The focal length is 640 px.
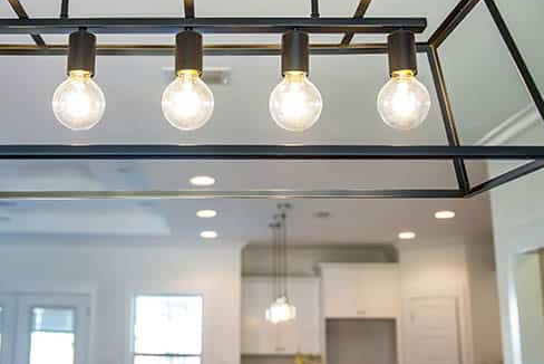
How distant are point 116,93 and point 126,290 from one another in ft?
17.0

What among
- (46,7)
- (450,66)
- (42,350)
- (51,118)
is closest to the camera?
(46,7)

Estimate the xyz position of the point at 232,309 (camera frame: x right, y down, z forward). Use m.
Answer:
(-0.49, 1.55, 7.78)

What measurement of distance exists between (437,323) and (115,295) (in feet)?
12.4

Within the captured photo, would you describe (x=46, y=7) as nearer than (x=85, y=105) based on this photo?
No

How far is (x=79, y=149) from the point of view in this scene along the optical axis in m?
1.17

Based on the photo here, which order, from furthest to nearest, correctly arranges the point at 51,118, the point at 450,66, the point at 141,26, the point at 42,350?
the point at 42,350
the point at 51,118
the point at 450,66
the point at 141,26

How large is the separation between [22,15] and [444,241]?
695 cm

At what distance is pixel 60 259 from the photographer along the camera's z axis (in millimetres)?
7632

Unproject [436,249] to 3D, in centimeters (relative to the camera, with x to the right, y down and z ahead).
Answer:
(191, 79, 778)

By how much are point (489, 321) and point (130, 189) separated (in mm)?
4328

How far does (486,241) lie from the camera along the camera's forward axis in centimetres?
755

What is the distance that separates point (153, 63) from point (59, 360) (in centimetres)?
585

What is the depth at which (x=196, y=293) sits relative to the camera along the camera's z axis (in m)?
7.77

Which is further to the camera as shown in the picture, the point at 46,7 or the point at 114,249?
the point at 114,249

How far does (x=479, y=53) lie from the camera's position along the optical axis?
101 inches

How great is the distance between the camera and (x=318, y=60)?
2.62 meters

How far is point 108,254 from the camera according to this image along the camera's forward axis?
7737mm

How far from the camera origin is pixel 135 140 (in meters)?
3.64

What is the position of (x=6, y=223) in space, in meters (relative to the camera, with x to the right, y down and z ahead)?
(-3.11, 0.49, 7.24)

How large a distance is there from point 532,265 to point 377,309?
4.80m

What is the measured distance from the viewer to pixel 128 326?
7582mm

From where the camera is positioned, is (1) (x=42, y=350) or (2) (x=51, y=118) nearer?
(2) (x=51, y=118)
